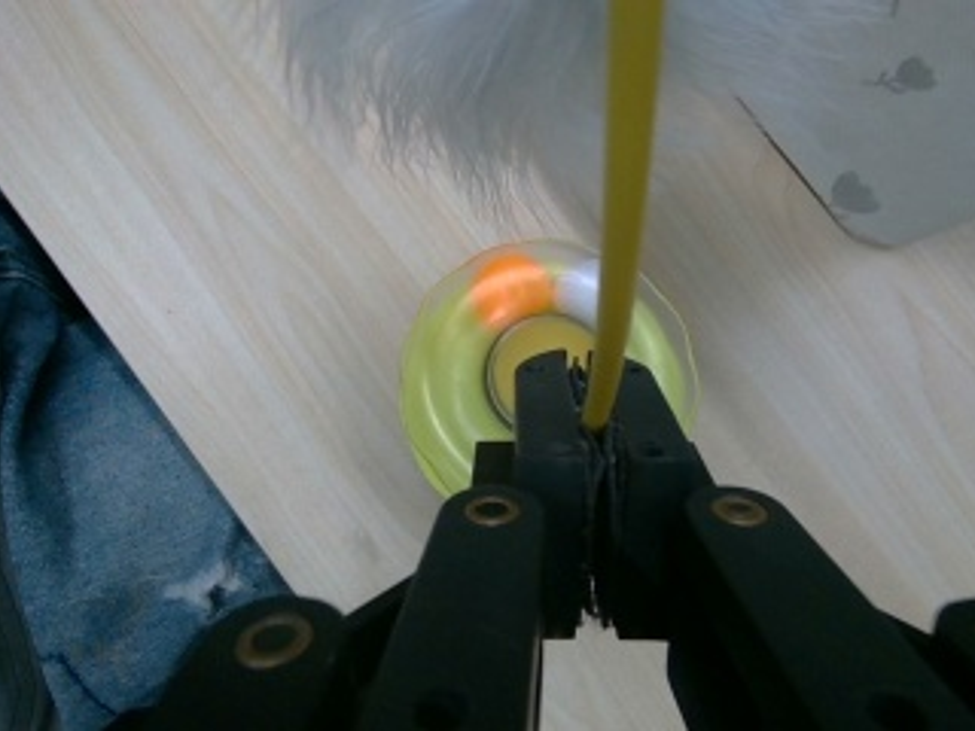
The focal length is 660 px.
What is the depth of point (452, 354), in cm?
17.2
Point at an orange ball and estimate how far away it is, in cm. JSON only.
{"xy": [513, 287], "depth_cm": 17.2}
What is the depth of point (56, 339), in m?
0.310
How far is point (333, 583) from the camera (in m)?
0.251
